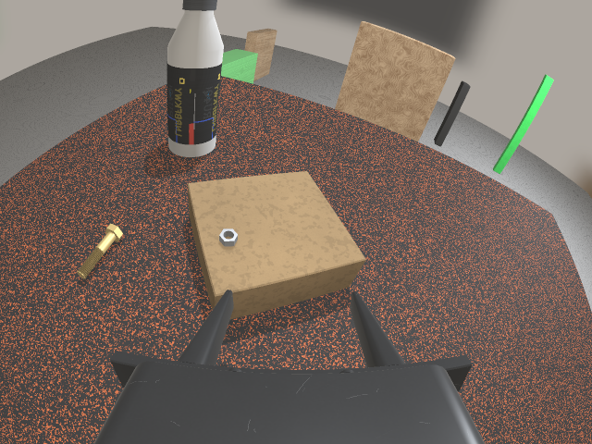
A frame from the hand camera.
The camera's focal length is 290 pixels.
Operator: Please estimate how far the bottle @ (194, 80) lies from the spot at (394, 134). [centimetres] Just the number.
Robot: 31.7
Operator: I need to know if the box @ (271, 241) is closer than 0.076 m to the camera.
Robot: No.
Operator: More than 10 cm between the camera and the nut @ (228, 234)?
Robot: Yes.
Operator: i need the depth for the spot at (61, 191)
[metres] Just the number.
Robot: 0.212
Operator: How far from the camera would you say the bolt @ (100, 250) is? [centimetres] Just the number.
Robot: 17.4
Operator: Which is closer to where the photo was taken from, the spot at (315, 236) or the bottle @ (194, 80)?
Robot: spot at (315, 236)
